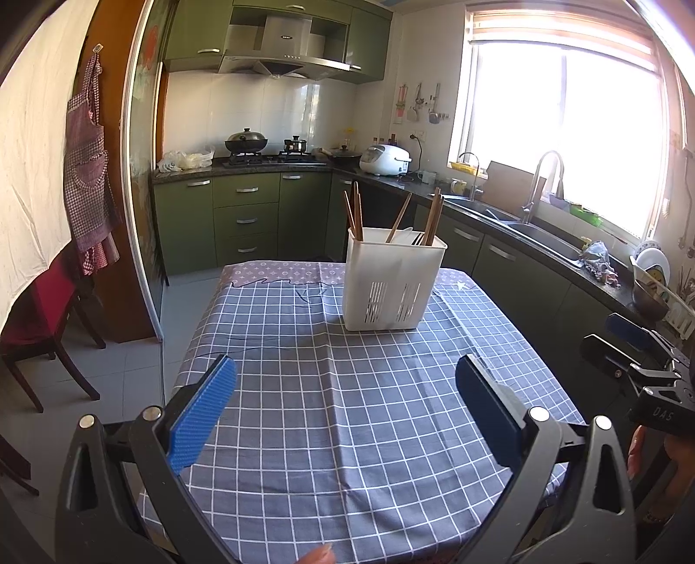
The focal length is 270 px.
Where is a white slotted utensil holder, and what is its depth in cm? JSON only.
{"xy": [393, 281], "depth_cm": 38.8}
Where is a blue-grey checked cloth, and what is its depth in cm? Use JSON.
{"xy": [347, 434], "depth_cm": 26.9}
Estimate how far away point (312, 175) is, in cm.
178.7
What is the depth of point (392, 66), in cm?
167.8
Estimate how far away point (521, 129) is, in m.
1.147
